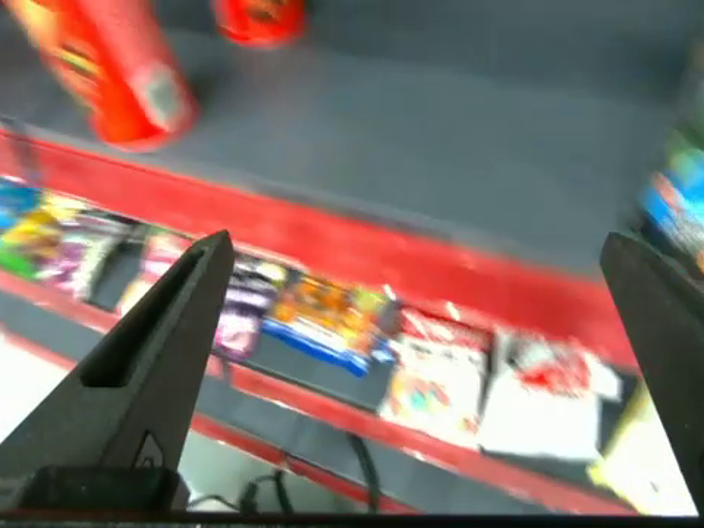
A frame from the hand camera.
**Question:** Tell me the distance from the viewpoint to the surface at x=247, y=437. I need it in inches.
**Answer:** Estimated at 40 inches.

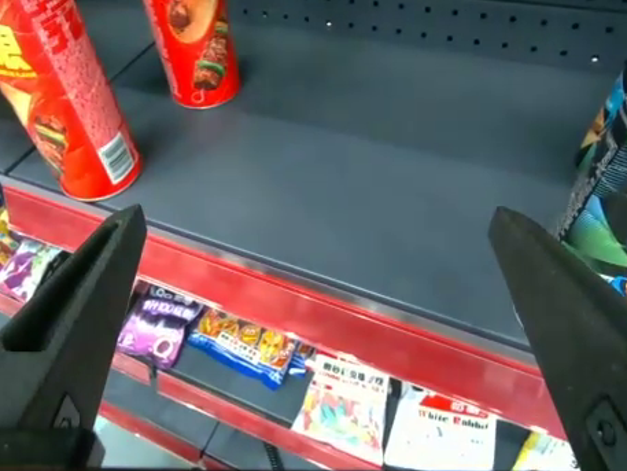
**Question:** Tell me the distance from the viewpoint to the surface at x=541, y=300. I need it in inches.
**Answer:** Estimated at 4 inches.

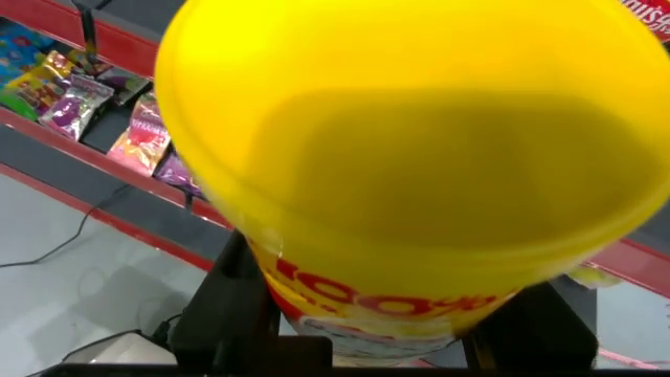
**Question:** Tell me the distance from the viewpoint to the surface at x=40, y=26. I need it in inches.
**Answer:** Estimated at 15 inches.

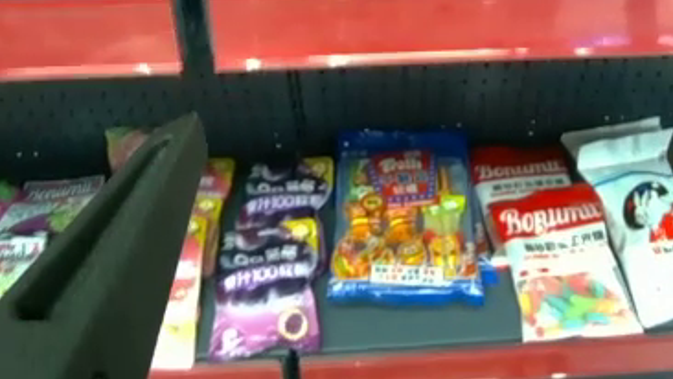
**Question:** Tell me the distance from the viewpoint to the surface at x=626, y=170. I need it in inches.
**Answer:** Estimated at 27 inches.

